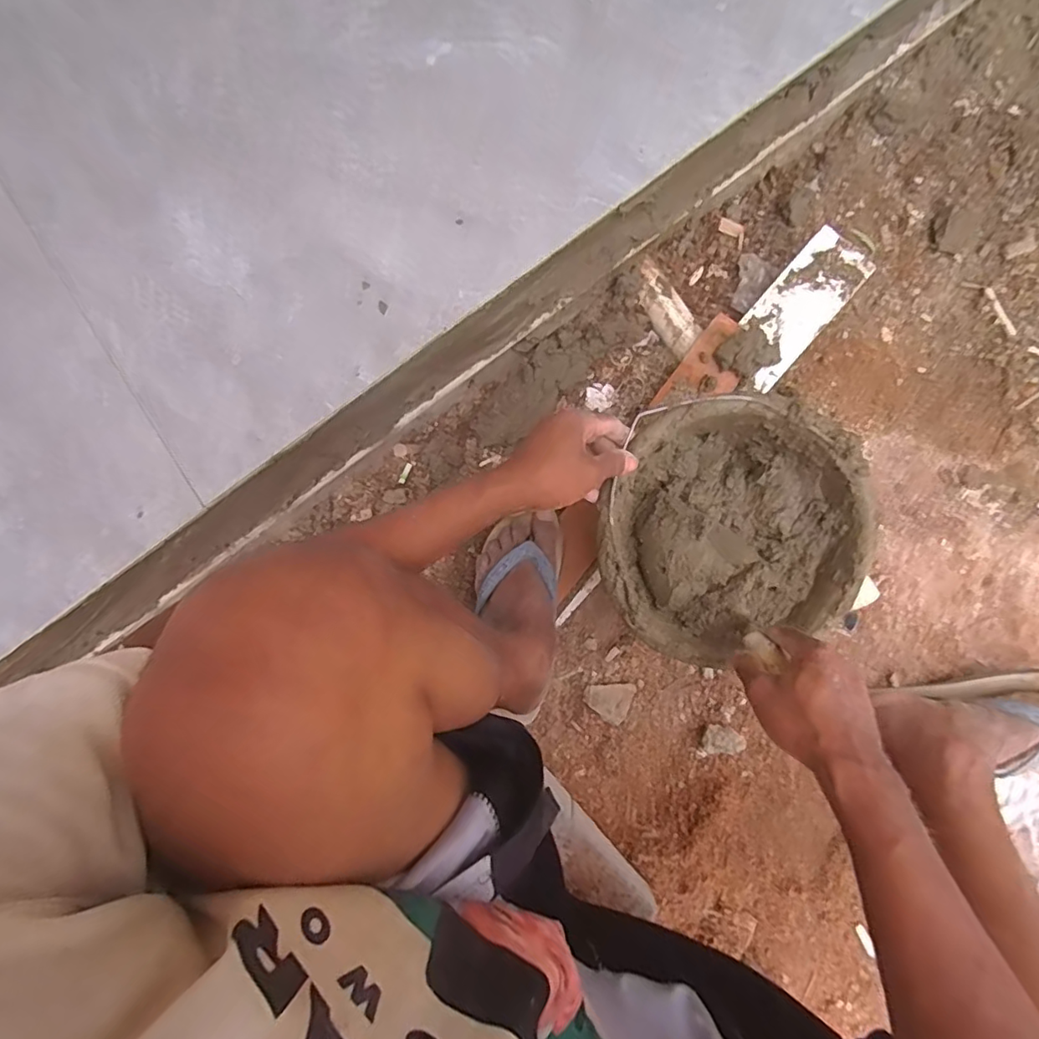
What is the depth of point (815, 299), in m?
0.65
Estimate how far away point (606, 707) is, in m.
0.66
